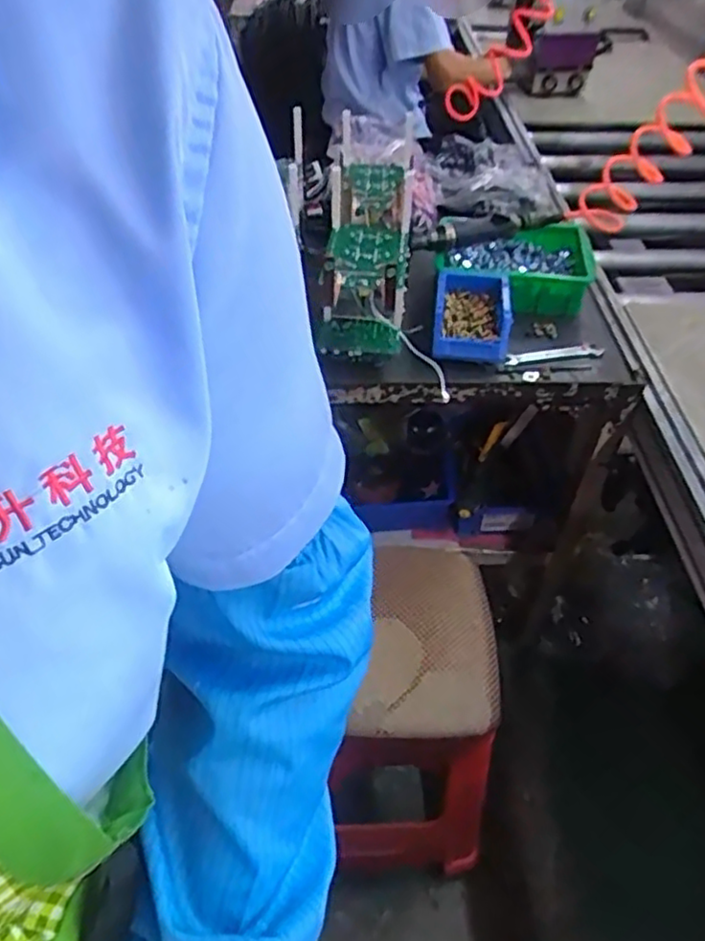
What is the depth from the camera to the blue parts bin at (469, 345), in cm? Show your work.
Opposite edges: (472, 272), (472, 362)
Physical size across the line of sight ≈ 13.7 cm
Size in pixels = 362 − 272 = 90 px
Focal length ≈ 680 px
Distance = focal length × physical size ÷ size in pixels = 680 × 13.7 ÷ 90 = 103.5 cm
